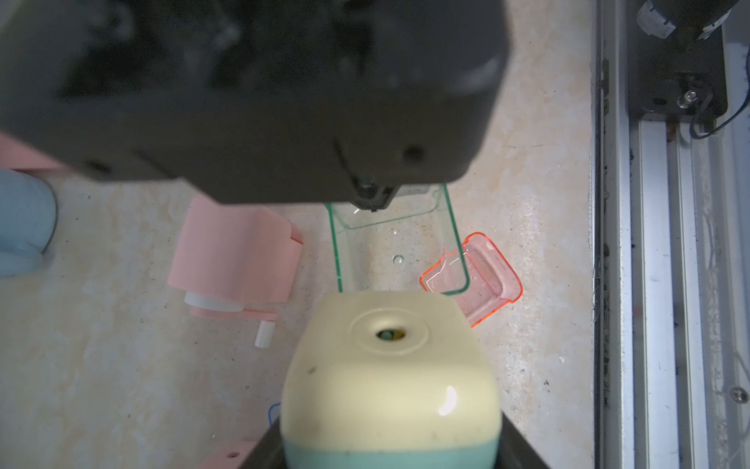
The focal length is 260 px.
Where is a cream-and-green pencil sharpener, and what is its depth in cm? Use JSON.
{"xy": [389, 365], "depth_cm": 5.7}
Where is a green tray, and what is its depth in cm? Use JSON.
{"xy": [389, 244], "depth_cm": 22.9}
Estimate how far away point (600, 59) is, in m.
0.249
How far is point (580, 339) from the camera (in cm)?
20.5
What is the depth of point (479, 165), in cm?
23.7
